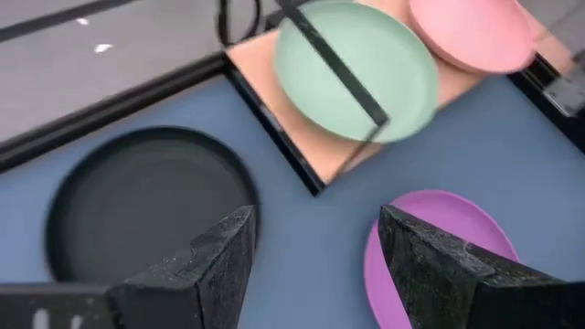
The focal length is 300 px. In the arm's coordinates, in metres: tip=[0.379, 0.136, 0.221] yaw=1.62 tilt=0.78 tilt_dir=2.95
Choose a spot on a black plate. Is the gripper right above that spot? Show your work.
Black plate: at (137, 201)
Going straight down, the gripper lands at: (257, 268)
Gap right in the image ≈ -0.127 m
Gap up in the image ≈ 0.062 m
Image right, in the arm's axes = (cos(yaw), sin(yaw)) = (cos(1.62), sin(1.62)) = (-0.049, 0.999)
Image up, in the arm's axes = (-sin(yaw), cos(yaw)) = (-0.999, -0.049)
Move = gap right · image right + gap up · image up = -0.127 · (-0.049, 0.999) + 0.062 · (-0.999, -0.049) = (-0.056, -0.130) m
Goal = tip + move = (0.379, 0.136) + (-0.056, -0.130) = (0.323, 0.006) m
Length of the move = √((-0.056)² + (-0.130)²) = 0.142 m
Lined up (within 0.02 m)? 0.142 ≥ 0.02, so no
